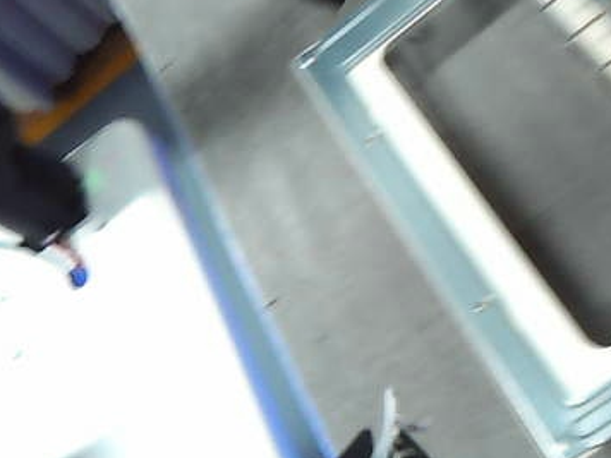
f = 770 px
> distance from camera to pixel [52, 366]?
21.3 inches
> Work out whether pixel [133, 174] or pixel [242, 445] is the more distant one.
pixel [133, 174]
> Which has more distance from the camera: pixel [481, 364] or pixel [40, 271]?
pixel [40, 271]
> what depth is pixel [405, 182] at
17.8 inches
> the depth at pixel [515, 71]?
17.6 inches
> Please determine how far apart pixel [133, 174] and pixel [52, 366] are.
5.7 inches
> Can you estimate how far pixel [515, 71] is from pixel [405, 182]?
3.5 inches
